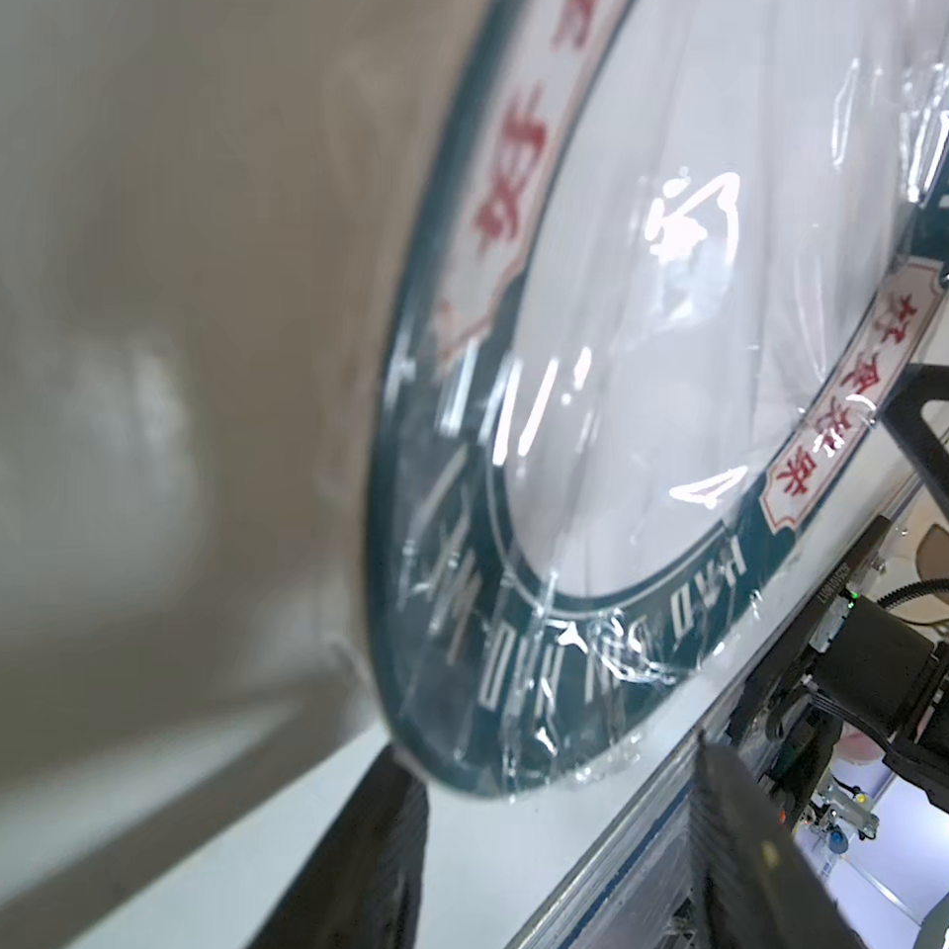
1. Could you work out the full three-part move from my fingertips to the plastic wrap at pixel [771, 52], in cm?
2.7 centimetres right, 8.7 centimetres up, 3.2 centimetres forward
